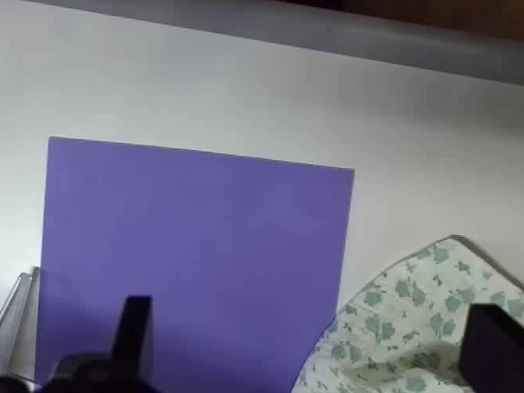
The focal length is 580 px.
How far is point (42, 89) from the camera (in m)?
0.480
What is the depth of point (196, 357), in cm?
50.1
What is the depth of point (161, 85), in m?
0.471
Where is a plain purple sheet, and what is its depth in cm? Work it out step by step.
Location: (191, 237)
Edges: (41, 276), (335, 310)
Size in pixels = sqrt((335 - 41)^2 + (310 - 276)^2) = 296 px
Real size: about 25.4 cm
Depth = focal length * real size / size in pixels = 580 * 25.4 / 296 = 49.8 cm
